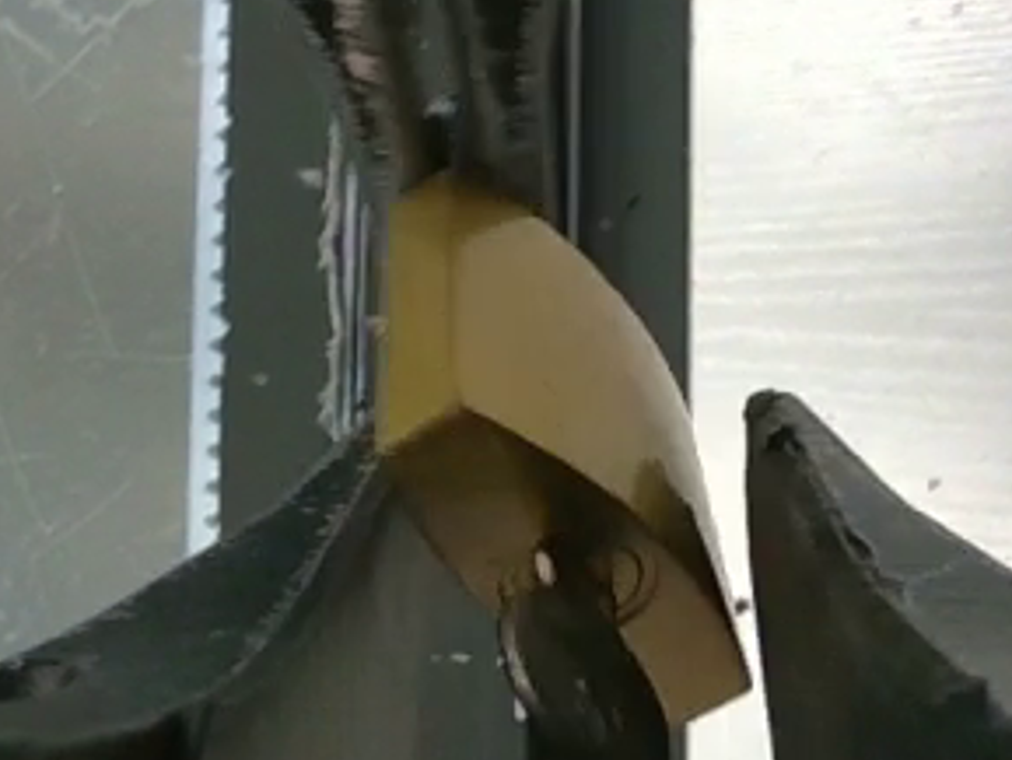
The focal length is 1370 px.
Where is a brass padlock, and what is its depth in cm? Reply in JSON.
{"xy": [537, 450], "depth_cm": 11.4}
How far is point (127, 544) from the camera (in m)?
0.438
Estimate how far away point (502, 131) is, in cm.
13.8
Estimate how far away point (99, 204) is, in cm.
45.4
